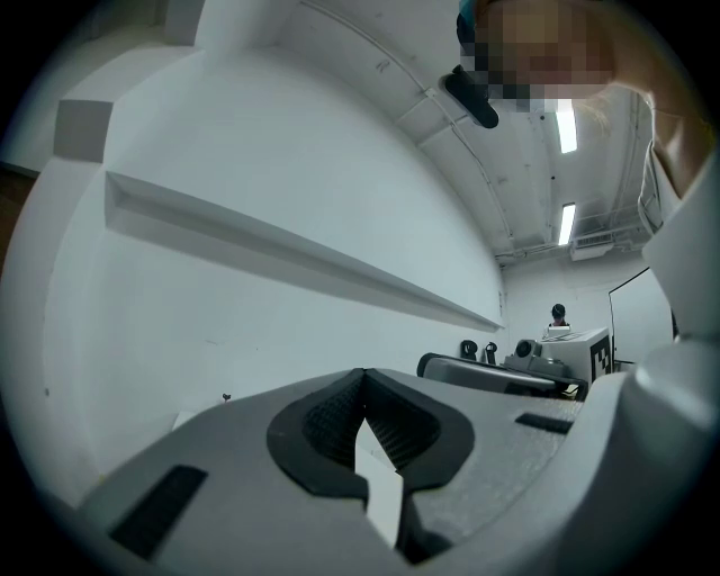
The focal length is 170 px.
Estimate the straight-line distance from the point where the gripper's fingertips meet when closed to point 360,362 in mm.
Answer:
847

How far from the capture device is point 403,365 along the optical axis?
1.081 meters

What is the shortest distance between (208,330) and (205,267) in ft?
0.775

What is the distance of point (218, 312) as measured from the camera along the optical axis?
20.43 inches

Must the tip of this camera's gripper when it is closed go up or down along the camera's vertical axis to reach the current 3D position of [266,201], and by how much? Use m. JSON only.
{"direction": "up", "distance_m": 0.363}

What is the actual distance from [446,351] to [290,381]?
1.393 metres

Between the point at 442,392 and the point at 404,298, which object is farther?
the point at 404,298

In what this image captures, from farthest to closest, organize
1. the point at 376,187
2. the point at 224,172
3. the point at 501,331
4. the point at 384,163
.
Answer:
1. the point at 501,331
2. the point at 384,163
3. the point at 376,187
4. the point at 224,172

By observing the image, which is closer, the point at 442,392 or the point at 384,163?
the point at 442,392

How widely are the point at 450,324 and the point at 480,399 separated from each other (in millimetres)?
1757

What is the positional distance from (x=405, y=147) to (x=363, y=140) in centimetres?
62.3

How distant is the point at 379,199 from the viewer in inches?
36.70

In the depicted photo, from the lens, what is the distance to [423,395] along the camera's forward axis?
0.237 ft

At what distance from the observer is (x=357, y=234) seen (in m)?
0.784

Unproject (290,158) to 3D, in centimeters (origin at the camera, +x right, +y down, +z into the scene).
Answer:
(-31.6, -56.7, 60.6)

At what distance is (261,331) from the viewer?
0.609 meters

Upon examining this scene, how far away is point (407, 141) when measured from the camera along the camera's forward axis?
138.8 cm

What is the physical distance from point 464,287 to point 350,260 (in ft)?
4.370

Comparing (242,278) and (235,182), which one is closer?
(235,182)

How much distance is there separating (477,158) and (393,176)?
1195 mm

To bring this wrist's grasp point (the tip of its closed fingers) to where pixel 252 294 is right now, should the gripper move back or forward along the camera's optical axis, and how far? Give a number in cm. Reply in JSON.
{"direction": "forward", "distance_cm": 49.7}

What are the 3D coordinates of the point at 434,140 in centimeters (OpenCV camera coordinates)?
(79.2, -161.6, 143.1)

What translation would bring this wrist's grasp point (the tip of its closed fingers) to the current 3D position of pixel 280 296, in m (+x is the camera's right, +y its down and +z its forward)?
(-0.356, -0.012, 0.567)

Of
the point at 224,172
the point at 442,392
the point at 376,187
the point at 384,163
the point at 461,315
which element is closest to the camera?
the point at 442,392

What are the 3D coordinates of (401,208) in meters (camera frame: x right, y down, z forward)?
(0.255, -0.520, 1.054)

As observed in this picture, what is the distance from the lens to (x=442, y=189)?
1684mm

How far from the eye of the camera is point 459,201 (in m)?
2.036
